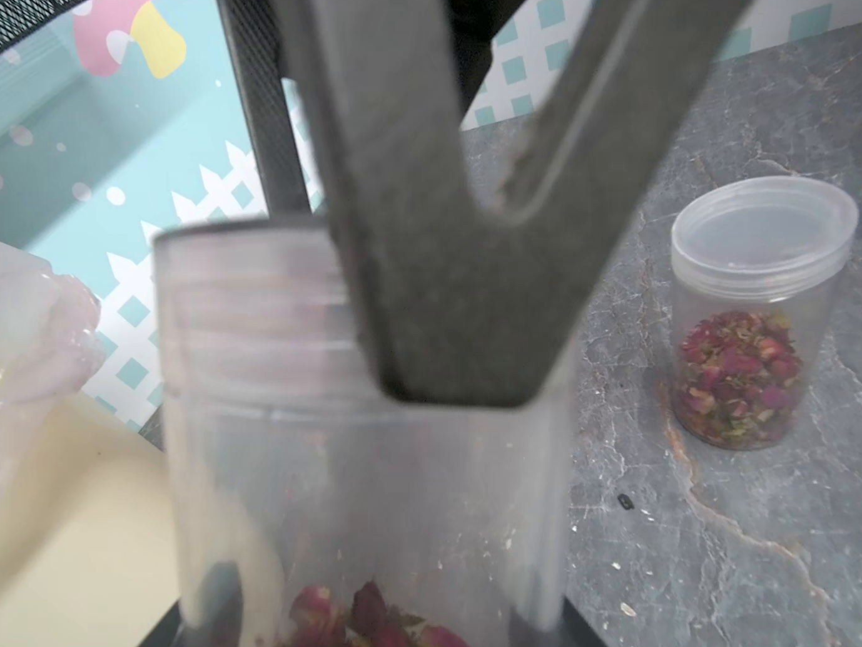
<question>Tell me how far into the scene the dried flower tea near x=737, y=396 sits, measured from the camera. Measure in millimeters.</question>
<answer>Roughly 200 millimeters</answer>
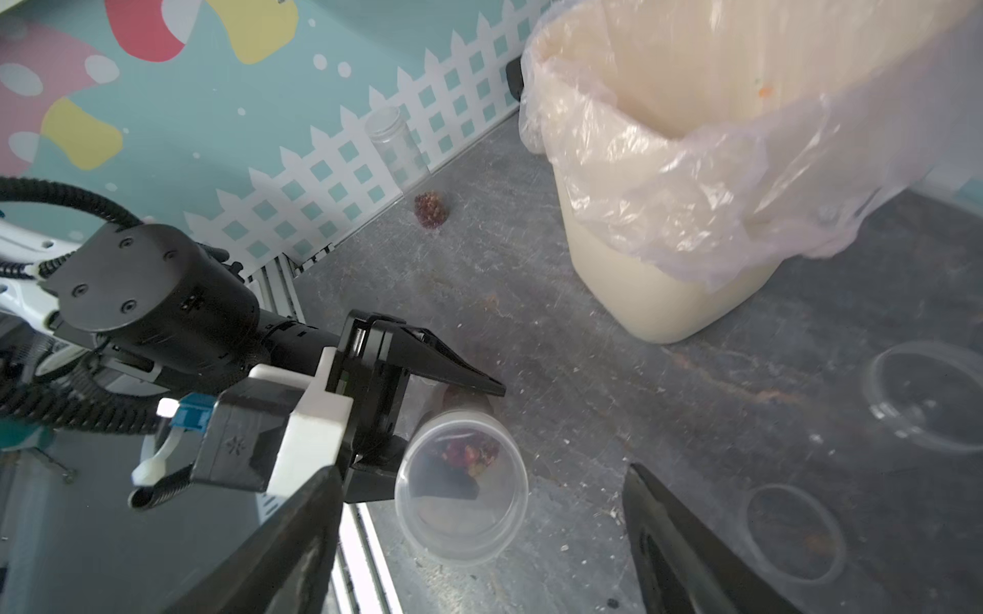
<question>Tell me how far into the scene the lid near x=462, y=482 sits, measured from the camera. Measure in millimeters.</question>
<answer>Roughly 138 millimeters</answer>
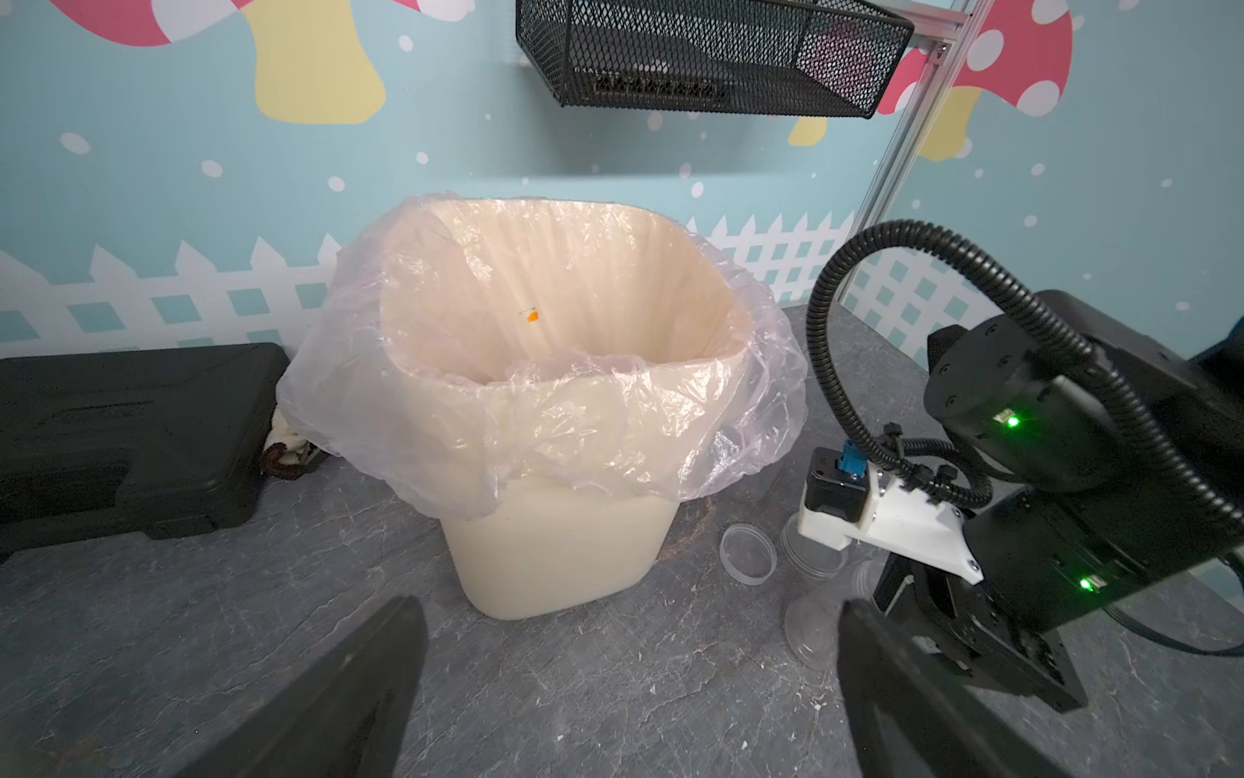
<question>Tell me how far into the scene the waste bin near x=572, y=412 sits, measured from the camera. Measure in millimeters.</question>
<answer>Roughly 185 millimeters</answer>
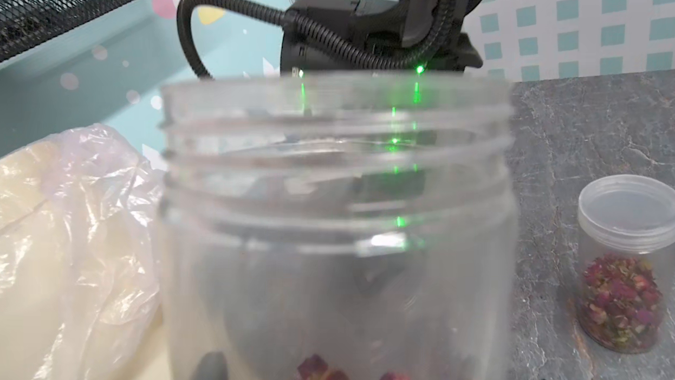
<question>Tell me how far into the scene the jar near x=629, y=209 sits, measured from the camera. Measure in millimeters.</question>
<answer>Roughly 233 millimeters</answer>
